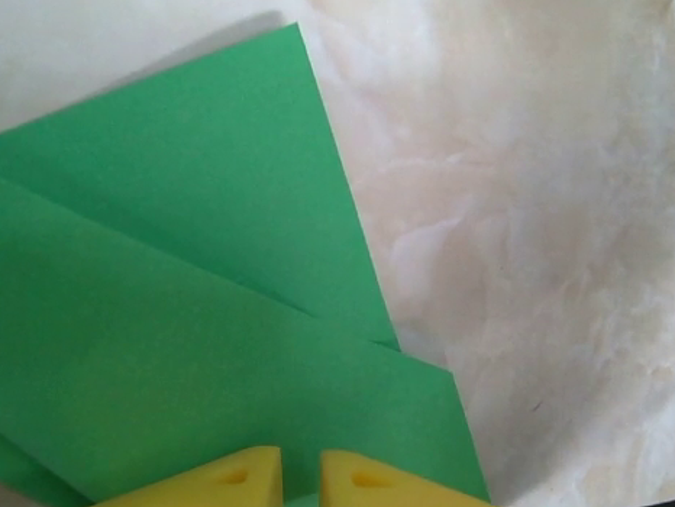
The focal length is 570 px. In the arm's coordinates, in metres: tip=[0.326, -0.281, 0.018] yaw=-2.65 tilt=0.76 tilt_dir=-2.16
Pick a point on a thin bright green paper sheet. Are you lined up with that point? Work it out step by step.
Thin bright green paper sheet: at (118, 359)
Spot straight below the gripper: (290, 468)
Gap right in the image ≈ -0.029 m
Gap up in the image ≈ 0.024 m
Image right, in the arm's axes = (cos(yaw), sin(yaw)) = (cos(-2.65), sin(-2.65)) = (-0.882, -0.472)
Image up, in the arm's axes = (-sin(yaw), cos(yaw)) = (0.472, -0.882)
Move = gap right × image right + gap up × image up = -0.029 × (-0.882, -0.472) + 0.024 × (0.472, -0.882) = (0.037, -0.007) m
Target = tip + move = (0.326, -0.281) + (0.037, -0.007) = (0.363, -0.288) m
Length of the move = √(0.037² + (-0.007)²) = 0.038 m
Lined up (within 0.02 m)? 0.038 ≥ 0.02, so no
